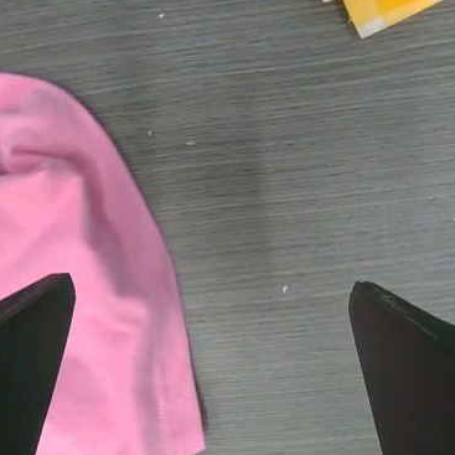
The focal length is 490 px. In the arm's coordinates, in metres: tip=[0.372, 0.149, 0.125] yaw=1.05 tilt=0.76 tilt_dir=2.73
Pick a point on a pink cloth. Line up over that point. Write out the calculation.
Pink cloth: at (30, 196)
Where the gripper would land: (232, 242)
Gap right in the picture ≈ -0.093 m
Gap up in the picture ≈ 0.024 m
Picture right, in the arm's axes = (cos(yaw), sin(yaw)) = (cos(1.05), sin(1.05)) = (0.498, 0.867)
Picture up, in the arm's axes = (-sin(yaw), cos(yaw)) = (-0.867, 0.498)
Move = gap right × picture right + gap up × picture up = -0.093 × (0.498, 0.867) + 0.024 × (-0.867, 0.498) = (-0.067, -0.069) m
Target = tip + move = (0.372, 0.149) + (-0.067, -0.069) = (0.305, 0.080) m
Distance to move = √((-0.067)² + (-0.069)²) = 0.096 m
Lined up before moving (within 0.02 m)? 0.096 ≥ 0.02, so no
